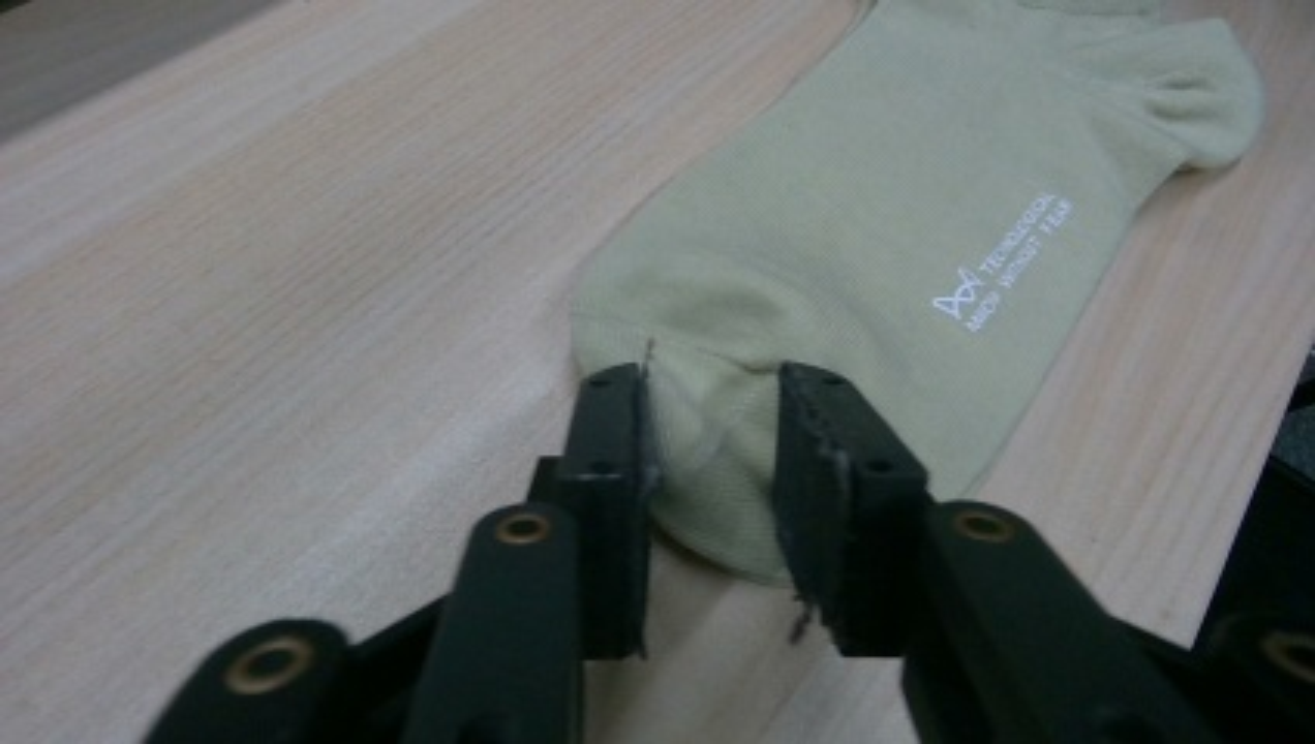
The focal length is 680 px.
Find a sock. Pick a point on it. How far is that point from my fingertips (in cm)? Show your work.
Where the fingertips would meet: pixel (714, 417), depth ~ 11.4 cm
Sock: pixel (879, 243), depth ~ 14.2 cm
Forward = object depth - fingertip depth = 14.2 - 11.4 = 2.8 cm
Right of the fingertips ~ 3.7 cm
Down from the fingertips ~ -3.5 cm
Straight-line distance = sqrt(forward**2 + right**2 + down**2) = sqrt(2.8**2 + 3.7**2 + (-3.5)**2) = 5.8 cm
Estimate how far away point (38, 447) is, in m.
0.10
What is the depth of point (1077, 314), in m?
0.14
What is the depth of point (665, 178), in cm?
14.3
